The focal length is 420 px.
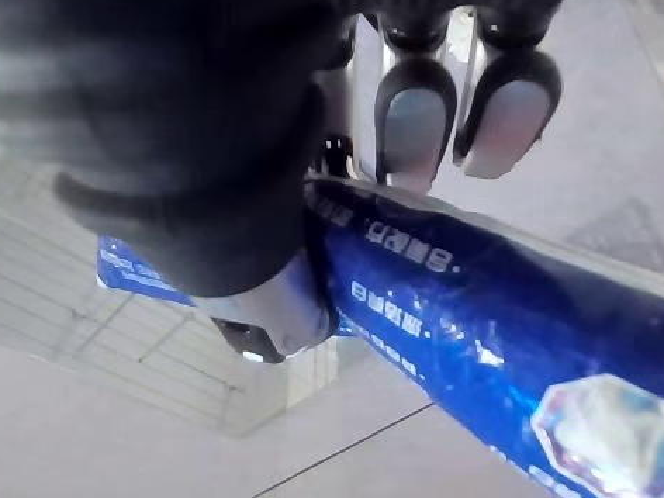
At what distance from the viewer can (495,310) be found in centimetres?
7.2

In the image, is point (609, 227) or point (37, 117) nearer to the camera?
point (37, 117)

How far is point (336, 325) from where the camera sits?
0.10 metres

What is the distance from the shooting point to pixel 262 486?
62.9 centimetres

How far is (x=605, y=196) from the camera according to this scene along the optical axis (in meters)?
0.48

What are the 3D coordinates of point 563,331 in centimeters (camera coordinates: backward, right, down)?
(-6.5, 3.6, 1.3)

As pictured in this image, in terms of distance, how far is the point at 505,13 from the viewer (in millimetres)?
83

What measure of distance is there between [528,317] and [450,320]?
0.041 ft

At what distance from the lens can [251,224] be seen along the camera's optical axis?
0.233ft

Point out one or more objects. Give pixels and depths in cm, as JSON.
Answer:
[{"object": "tube", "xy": [509, 324], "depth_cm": 7.0}]

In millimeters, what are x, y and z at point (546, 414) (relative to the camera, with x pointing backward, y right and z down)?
(-68, 35, 27)

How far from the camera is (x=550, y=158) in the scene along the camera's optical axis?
460mm

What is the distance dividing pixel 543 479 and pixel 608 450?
16 millimetres

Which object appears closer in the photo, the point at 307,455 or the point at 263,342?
the point at 263,342

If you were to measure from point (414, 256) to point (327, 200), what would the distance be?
0.03 metres

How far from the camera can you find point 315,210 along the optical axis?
9.3 cm

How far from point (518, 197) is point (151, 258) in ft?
1.59

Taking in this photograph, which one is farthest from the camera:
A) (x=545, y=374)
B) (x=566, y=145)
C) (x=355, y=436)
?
(x=355, y=436)
